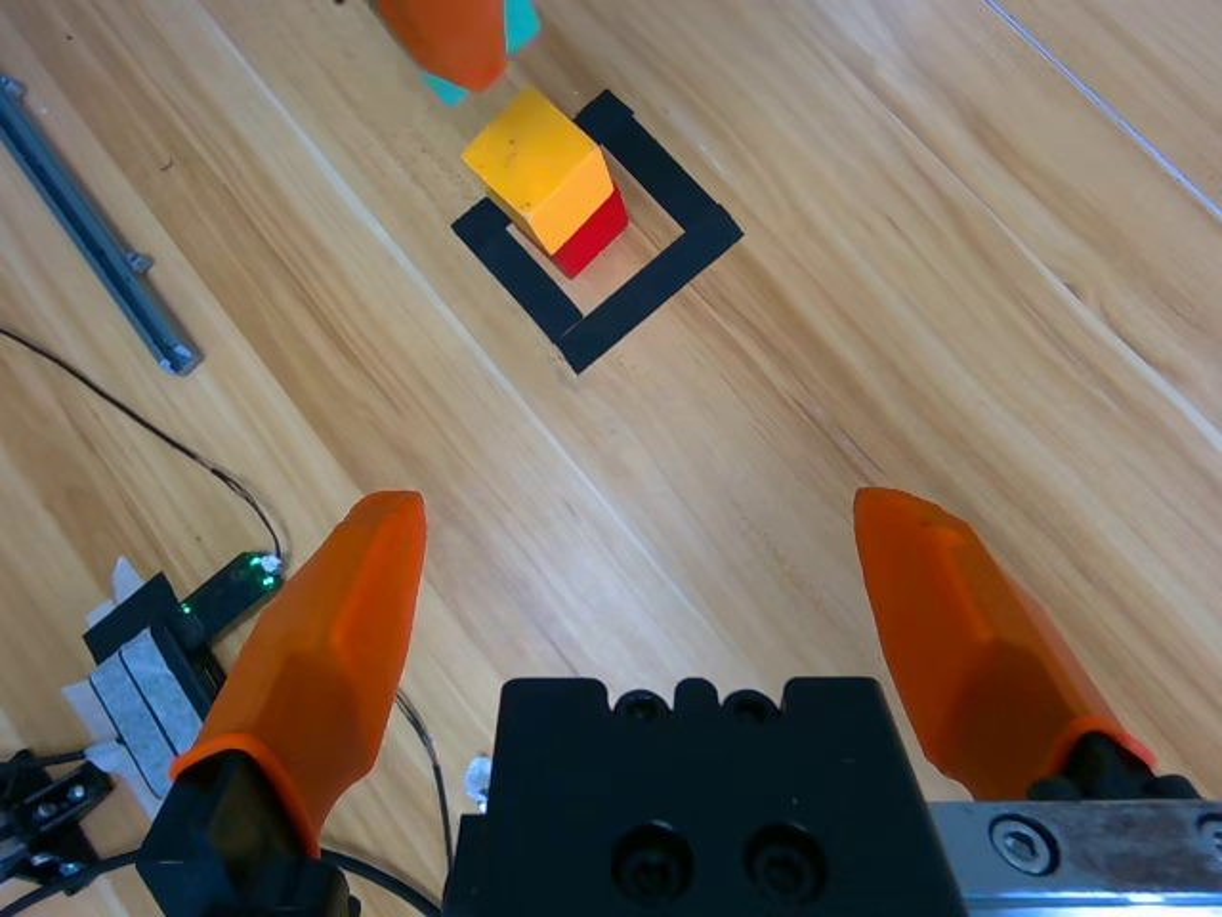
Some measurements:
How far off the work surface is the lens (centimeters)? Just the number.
34.6
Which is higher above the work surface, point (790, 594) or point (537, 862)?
point (537, 862)
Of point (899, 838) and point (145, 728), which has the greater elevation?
point (899, 838)
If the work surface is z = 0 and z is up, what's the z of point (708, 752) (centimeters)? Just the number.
26.9
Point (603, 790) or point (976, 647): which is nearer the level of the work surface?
point (976, 647)
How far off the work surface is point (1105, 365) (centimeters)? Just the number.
0.0
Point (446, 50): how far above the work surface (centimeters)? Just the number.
16.5
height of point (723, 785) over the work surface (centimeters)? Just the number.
27.2
